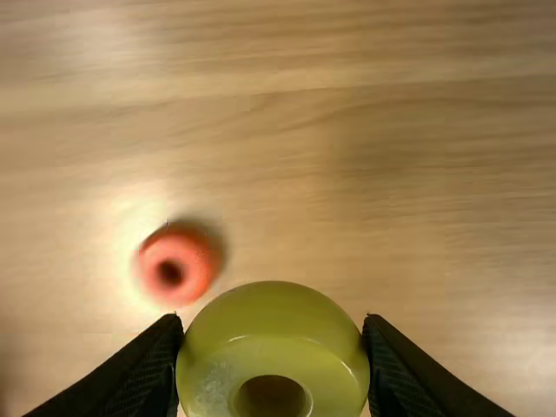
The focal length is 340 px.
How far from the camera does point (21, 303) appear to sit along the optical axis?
207 millimetres

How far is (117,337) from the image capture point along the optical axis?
210mm

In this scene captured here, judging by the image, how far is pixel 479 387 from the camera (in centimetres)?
20.6

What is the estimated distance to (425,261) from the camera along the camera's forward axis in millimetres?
188

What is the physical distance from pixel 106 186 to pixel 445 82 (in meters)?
0.186

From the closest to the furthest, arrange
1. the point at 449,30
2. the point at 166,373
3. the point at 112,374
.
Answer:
1. the point at 112,374
2. the point at 166,373
3. the point at 449,30

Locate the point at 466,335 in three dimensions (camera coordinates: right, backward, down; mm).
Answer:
(115, -198, 75)

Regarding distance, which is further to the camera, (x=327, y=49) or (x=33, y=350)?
(x=33, y=350)

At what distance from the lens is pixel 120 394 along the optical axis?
0.198ft

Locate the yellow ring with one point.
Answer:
[271,326]

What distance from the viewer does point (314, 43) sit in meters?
0.164

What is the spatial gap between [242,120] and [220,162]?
0.025 m

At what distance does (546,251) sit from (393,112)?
11.6cm

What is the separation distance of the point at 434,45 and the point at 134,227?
0.183 m

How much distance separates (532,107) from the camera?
0.166 metres

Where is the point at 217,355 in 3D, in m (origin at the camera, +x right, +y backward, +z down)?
(-0.012, -0.073, 0.032)

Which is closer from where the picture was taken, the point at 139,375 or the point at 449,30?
the point at 139,375

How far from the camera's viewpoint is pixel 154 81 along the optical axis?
17.2 centimetres
